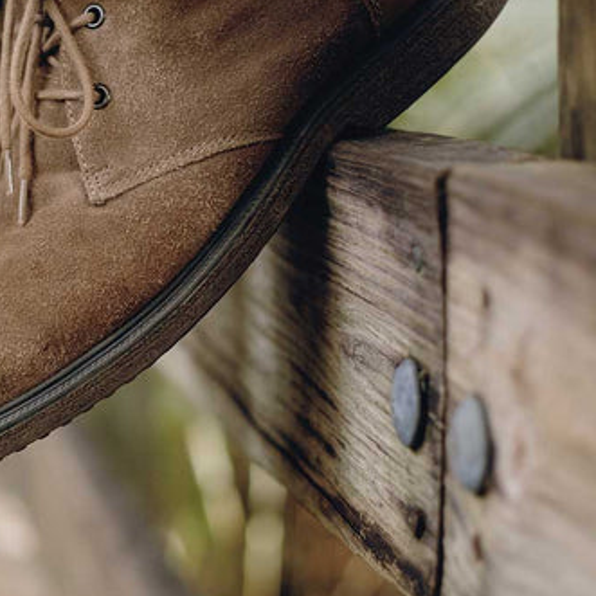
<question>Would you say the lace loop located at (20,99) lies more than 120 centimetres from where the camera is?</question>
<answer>No</answer>
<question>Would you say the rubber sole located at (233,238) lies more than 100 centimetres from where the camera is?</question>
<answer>No</answer>
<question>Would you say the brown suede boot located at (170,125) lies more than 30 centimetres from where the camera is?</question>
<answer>Yes</answer>
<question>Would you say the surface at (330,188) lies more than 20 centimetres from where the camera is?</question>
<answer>Yes</answer>
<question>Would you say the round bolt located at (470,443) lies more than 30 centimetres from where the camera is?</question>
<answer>Yes</answer>
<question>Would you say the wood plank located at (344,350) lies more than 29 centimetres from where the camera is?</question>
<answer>Yes</answer>
